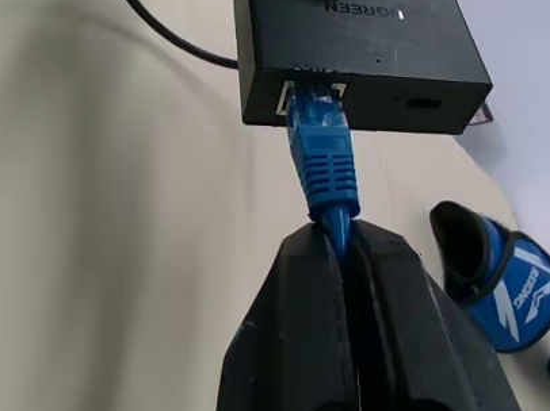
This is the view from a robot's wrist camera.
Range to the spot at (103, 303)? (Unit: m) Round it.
The spot at (103, 303) sits about 0.19 m away.
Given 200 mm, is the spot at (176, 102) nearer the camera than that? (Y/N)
N
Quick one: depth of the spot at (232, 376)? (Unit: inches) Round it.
Roughly 3 in from the viewpoint.
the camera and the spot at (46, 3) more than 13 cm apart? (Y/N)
Y
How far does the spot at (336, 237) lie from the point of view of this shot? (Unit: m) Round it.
Close to 0.09 m.
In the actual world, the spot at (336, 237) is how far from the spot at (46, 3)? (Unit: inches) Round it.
8 in or so.
